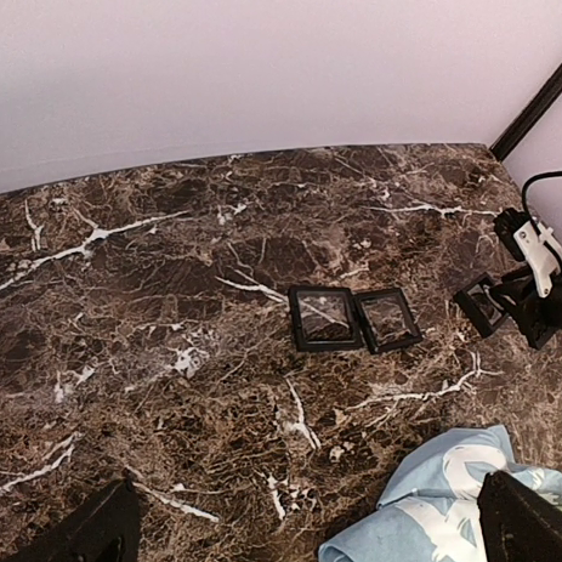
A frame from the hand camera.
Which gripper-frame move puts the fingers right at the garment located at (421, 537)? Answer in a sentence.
It needs 10.6 cm right, 22.4 cm down and 12.4 cm forward.
